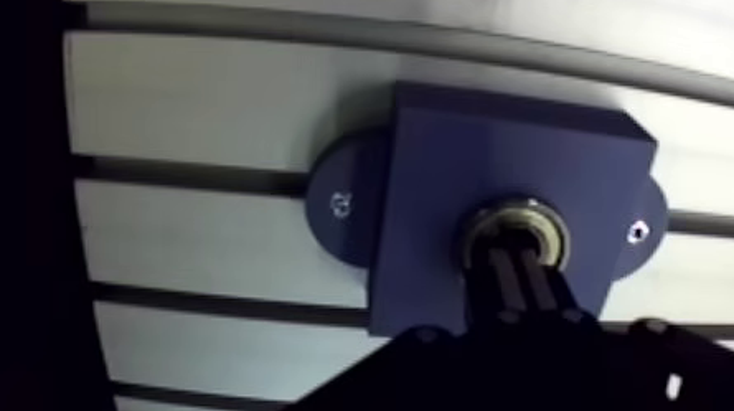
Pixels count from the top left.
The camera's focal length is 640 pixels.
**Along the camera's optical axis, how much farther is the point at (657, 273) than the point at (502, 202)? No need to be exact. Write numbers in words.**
Four centimetres

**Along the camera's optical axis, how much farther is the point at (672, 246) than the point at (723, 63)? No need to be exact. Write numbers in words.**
Three centimetres

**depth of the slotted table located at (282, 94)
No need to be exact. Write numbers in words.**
Eighteen centimetres

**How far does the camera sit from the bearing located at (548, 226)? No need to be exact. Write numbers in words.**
Seventeen centimetres

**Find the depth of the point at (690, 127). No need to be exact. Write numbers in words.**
Nineteen centimetres

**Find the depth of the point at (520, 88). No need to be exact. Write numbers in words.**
Eighteen centimetres

